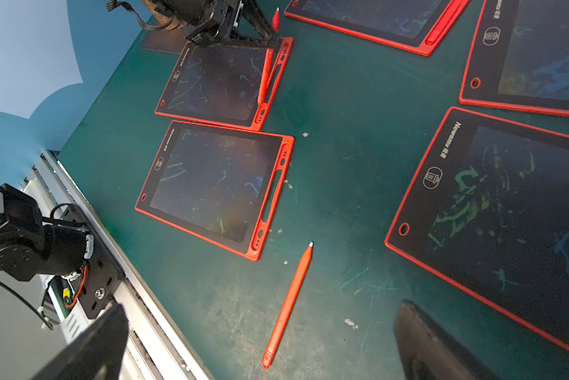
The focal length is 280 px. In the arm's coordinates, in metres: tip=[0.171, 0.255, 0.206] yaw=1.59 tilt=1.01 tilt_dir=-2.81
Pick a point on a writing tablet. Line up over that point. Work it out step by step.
Writing tablet: at (523, 218)
Going straight down, the gripper lands at: (353, 321)
Gap right in the picture ~ 0.143 m
Gap up in the picture ~ 0.069 m
Picture right, in the arm's axes = (cos(yaw), sin(yaw)) = (cos(1.59), sin(1.59)) = (-0.019, 1.000)
Picture up, in the arm's axes = (-sin(yaw), cos(yaw)) = (-1.000, -0.019)
Move = gap right * picture right + gap up * picture up = 0.143 * (-0.019, 1.000) + 0.069 * (-1.000, -0.019) = (-0.072, 0.142) m
New position = tip + move = (0.171, 0.255) + (-0.072, 0.142) = (0.099, 0.397) m
Distance to move = sqrt((-0.072)**2 + 0.142**2) = 0.159 m
Already lined up (within 0.02 m)? 0.159 >= 0.02, so no
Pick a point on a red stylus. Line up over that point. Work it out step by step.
Red stylus: at (261, 101)
Going straight down, the gripper lands at: (353, 321)
Gap right in the picture ~ -0.085 m
Gap up in the picture ~ 0.254 m
Picture right, in the arm's axes = (cos(yaw), sin(yaw)) = (cos(1.59), sin(1.59)) = (-0.019, 1.000)
Picture up, in the arm's axes = (-sin(yaw), cos(yaw)) = (-1.000, -0.019)
Move = gap right * picture right + gap up * picture up = -0.085 * (-0.019, 1.000) + 0.254 * (-1.000, -0.019) = (-0.252, -0.090) m
New position = tip + move = (0.171, 0.255) + (-0.252, -0.090) = (-0.081, 0.165) m
Distance to move = sqrt((-0.252)**2 + (-0.090)**2) = 0.268 m
Already lined up (within 0.02 m)? 0.268 >= 0.02, so no
